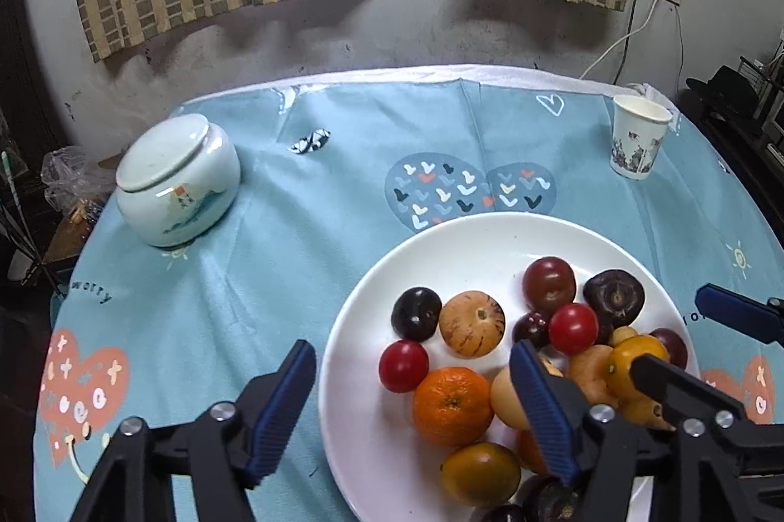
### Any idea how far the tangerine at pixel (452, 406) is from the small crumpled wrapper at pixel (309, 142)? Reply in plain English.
About 309 mm.

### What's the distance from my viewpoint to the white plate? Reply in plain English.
Around 247 mm.

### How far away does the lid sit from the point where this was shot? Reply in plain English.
About 234 mm from the camera.

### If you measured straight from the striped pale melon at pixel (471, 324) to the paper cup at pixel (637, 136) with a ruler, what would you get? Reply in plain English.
It's about 283 mm.

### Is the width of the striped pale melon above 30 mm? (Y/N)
Y.

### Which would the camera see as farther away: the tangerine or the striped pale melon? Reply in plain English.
Looks like the striped pale melon.

